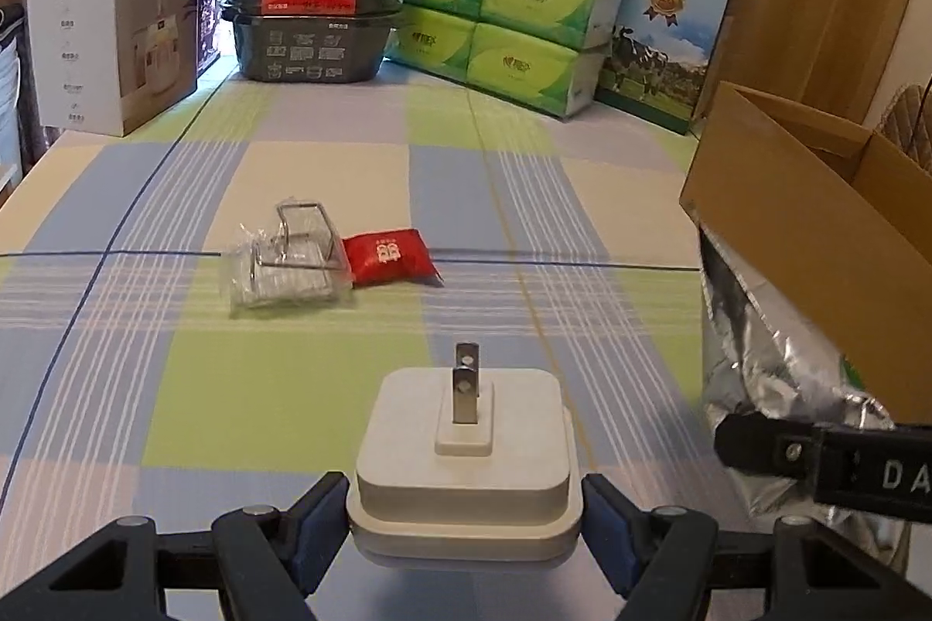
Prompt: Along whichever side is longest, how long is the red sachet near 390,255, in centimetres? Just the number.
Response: 5.1

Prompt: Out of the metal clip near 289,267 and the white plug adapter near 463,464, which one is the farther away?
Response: metal clip

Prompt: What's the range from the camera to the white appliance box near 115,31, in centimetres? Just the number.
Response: 38.5

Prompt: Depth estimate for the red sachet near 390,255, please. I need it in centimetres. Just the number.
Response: 35.9

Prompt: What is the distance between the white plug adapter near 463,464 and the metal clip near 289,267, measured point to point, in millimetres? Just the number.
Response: 235

